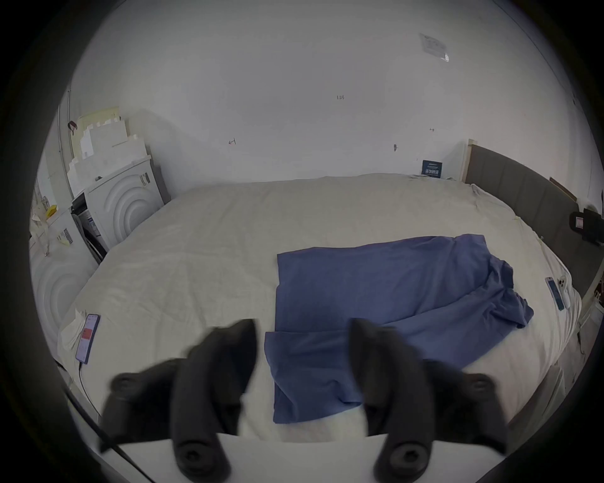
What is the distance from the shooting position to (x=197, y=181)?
1054mm

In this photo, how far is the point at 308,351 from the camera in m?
0.246

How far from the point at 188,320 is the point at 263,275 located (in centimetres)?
19.2

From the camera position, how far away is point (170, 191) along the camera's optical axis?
108.7cm

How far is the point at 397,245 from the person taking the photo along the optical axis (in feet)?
1.394

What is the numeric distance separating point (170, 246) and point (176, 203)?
1.665 ft

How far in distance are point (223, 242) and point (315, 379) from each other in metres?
0.425

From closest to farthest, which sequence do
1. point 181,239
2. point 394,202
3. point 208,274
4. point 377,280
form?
point 377,280, point 208,274, point 181,239, point 394,202

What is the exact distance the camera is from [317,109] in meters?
0.801

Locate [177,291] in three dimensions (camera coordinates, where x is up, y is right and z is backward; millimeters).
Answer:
(-117, -295, -344)

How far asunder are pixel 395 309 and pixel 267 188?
0.786 meters

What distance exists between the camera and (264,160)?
3.224 ft

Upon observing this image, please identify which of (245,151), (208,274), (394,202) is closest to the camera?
(208,274)

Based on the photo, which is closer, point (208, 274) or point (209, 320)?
point (209, 320)

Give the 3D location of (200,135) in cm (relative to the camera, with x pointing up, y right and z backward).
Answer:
(66.7, -63.7, -86.8)

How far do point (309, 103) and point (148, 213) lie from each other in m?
1.177

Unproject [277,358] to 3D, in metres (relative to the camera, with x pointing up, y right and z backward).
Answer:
(-0.181, -0.039, -0.238)

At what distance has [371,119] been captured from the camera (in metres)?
0.811

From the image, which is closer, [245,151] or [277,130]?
[277,130]

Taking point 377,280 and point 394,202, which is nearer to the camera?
point 377,280

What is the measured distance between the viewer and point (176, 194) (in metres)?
1.102

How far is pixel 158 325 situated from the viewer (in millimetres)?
269

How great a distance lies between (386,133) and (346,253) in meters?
0.891
